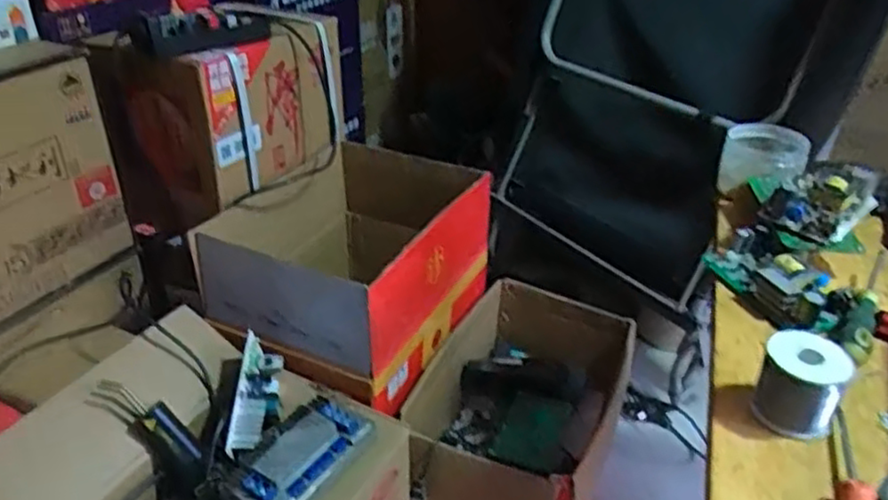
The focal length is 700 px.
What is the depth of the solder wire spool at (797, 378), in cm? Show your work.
Edges: (819, 335), (785, 436)
Actual size ≈ 7.4 cm
Apparent size = sqrt((819 - 785)^2 + (436 - 335)^2) = 107 px
Depth = focal length * actual size / apparent size = 700 * 7.4 / 107 = 48.4 cm
